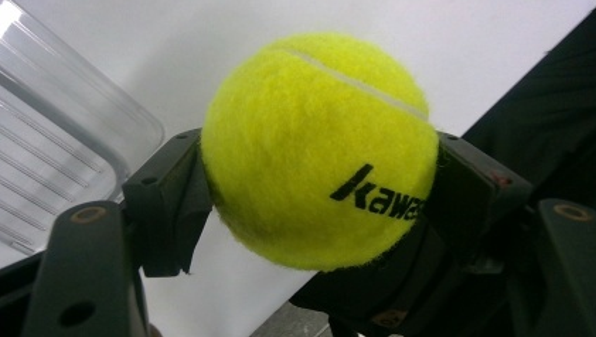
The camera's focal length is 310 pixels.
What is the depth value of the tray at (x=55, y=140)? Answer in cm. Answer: Around 14.2 centimeters
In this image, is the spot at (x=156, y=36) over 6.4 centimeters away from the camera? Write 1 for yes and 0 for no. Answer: 1
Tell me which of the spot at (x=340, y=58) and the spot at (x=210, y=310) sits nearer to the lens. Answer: The spot at (x=340, y=58)
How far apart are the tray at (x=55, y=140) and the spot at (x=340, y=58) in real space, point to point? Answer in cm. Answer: Around 14.5 centimeters
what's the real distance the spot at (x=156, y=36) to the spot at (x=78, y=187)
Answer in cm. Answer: Around 8.3 centimeters
